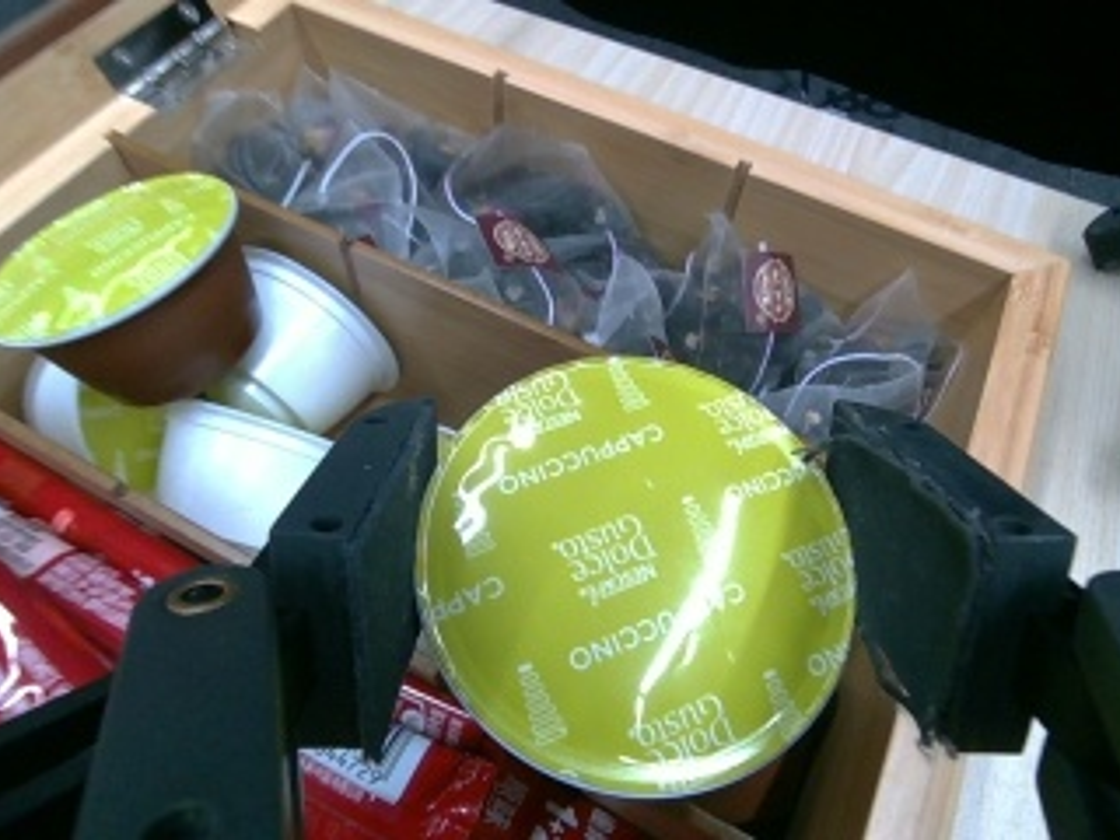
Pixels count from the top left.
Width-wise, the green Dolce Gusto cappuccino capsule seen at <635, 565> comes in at 49 mm.
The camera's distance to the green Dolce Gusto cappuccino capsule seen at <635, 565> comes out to 84 mm.
